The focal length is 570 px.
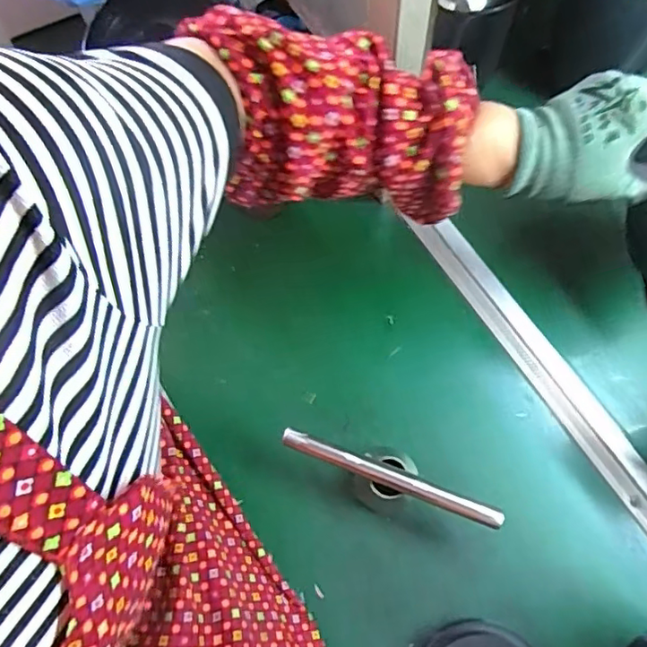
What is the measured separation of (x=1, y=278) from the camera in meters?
0.20

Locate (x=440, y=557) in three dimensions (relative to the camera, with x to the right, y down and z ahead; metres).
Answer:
(0.110, 0.221, 0.533)

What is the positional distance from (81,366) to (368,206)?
1.511ft

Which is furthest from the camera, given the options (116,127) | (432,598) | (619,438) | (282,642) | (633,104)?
(619,438)

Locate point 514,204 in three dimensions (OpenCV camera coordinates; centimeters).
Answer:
(19.5, -12.1, 57.5)

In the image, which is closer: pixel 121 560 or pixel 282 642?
pixel 121 560

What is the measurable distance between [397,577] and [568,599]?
16.0 centimetres

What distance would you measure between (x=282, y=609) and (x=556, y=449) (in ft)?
1.00

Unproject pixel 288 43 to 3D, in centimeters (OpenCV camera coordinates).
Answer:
(-2.2, -17.6, 35.5)

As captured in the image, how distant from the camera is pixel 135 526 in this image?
0.31 meters

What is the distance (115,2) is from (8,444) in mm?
478

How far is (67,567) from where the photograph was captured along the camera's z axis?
0.27 metres

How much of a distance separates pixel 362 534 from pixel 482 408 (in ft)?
0.57

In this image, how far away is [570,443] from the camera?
0.57m

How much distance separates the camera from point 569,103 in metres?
0.39

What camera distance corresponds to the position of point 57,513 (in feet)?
0.82

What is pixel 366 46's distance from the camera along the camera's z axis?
0.38m

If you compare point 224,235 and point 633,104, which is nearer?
point 633,104

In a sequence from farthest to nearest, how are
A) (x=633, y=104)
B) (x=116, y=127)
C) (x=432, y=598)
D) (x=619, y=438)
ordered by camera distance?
(x=619, y=438)
(x=432, y=598)
(x=633, y=104)
(x=116, y=127)

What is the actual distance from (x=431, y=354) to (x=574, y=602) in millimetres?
266

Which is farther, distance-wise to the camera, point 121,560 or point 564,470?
point 564,470

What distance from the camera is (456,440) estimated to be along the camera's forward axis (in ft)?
1.87

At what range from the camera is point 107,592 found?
0.29 metres
